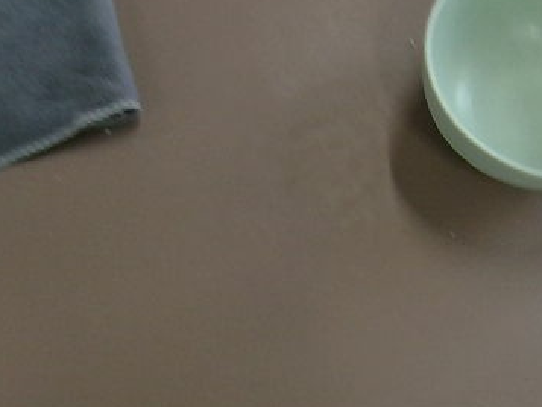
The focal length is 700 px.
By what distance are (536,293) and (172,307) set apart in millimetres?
187

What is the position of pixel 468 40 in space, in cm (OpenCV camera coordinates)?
(10.5, -8.6, 38.3)

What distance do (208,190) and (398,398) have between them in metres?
0.145

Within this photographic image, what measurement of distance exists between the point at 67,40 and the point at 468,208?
23.6 centimetres

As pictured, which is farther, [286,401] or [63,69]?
[63,69]

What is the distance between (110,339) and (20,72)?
0.509ft

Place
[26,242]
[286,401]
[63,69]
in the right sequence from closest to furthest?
[286,401]
[26,242]
[63,69]

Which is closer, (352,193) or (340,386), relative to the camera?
(340,386)

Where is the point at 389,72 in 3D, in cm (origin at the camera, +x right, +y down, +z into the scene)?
(6.7, -7.4, 40.3)

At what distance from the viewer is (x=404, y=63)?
40.5cm

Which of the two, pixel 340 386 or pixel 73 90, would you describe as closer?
pixel 340 386

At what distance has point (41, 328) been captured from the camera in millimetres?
347

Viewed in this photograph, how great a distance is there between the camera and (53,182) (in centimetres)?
37.4

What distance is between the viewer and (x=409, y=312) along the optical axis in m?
0.355

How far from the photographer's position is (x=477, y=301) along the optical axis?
0.358 metres

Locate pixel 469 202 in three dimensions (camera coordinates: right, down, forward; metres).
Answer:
(0.106, 0.000, 0.377)

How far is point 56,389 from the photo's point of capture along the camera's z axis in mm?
337

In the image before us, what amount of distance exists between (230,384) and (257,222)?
0.086 metres

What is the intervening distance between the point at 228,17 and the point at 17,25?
11.8cm

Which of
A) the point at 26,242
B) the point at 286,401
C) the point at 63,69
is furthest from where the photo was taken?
the point at 63,69

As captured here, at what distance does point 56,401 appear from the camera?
335 mm

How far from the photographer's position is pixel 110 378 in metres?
0.340

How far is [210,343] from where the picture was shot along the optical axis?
1.138 feet
